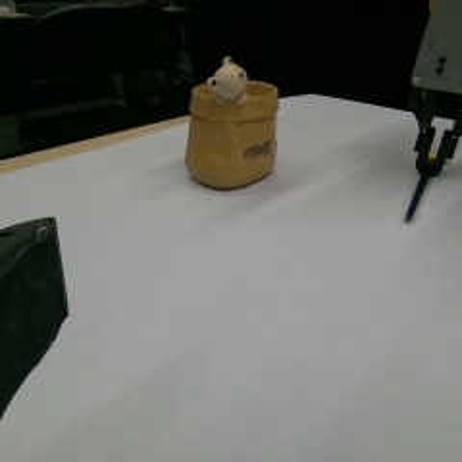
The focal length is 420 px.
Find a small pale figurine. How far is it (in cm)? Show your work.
Location: (228, 79)
Edge pixels: (216, 71), (244, 98)
Span in pixels = √((244 - 216)² + (98 - 71)²) = 39 px
True span ≈ 2.9 cm
Depth = focal length × true span / span in pixels = 420 × 2.9 / 39 = 31.2 cm
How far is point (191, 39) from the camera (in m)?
1.560
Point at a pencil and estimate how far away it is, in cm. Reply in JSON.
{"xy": [416, 197], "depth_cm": 35.2}
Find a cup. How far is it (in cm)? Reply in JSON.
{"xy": [233, 135], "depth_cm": 34.2}
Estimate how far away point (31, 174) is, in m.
0.401
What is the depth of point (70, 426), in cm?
16.7
